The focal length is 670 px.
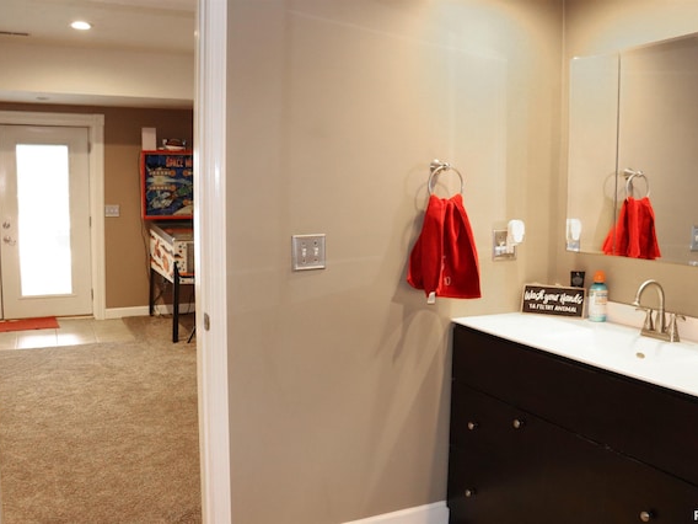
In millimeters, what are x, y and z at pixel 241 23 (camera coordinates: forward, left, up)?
(2136, 343, 758)

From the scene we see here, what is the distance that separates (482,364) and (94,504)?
69.1 inches

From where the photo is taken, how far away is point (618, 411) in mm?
1891

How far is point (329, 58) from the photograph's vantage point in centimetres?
230

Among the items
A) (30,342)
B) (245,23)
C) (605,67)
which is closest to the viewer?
(245,23)

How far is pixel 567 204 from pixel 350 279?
1.00m

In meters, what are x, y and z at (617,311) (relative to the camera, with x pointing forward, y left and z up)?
(2.55, -1.01, -0.19)

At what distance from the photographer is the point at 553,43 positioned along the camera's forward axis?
8.99 feet

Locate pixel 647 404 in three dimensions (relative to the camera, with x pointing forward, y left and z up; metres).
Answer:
(1.81, -0.80, -0.38)

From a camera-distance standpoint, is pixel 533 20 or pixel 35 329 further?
pixel 35 329

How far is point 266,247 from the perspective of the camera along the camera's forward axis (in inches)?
88.4

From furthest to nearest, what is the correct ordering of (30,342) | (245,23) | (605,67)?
(30,342) > (605,67) > (245,23)

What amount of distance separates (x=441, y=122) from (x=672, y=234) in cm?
90

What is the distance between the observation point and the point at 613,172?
8.34ft

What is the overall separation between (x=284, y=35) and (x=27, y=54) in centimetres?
416

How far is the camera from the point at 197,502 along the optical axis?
2.88m

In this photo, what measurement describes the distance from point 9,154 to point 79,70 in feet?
4.44

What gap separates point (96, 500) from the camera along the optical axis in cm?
290

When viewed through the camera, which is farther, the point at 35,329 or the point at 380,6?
the point at 35,329

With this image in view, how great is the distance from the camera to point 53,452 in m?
3.39

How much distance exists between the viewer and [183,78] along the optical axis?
5.96 metres

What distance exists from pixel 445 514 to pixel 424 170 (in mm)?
1360

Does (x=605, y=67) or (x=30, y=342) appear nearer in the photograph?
(x=605, y=67)
